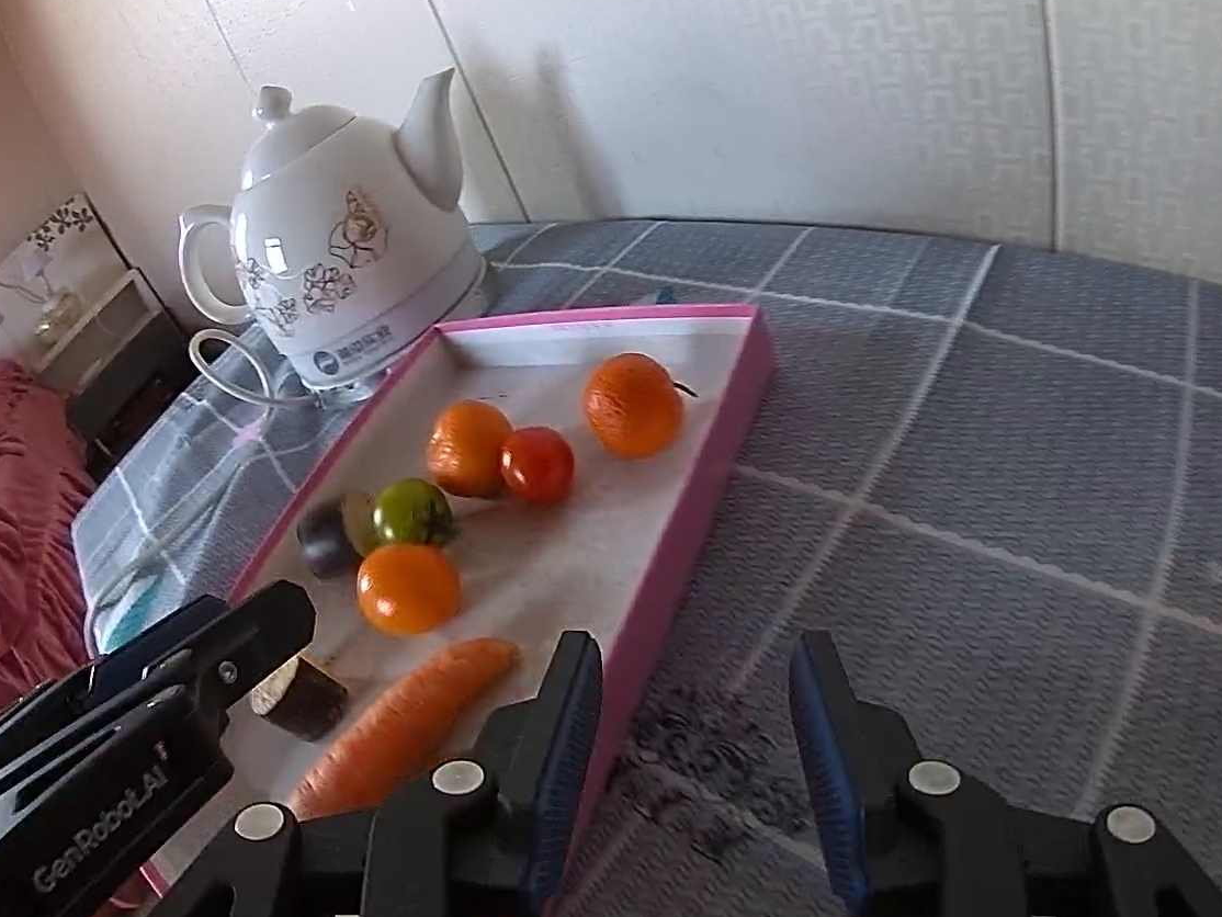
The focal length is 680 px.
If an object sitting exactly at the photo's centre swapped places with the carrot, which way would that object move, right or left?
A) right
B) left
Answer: B) left
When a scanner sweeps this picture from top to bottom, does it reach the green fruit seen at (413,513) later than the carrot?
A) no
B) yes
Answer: A) no
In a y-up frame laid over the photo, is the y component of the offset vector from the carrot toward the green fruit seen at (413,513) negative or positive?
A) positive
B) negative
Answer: A) positive
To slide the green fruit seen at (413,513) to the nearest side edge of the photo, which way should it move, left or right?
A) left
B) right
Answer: A) left
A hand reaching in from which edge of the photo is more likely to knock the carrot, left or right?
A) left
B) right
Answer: A) left
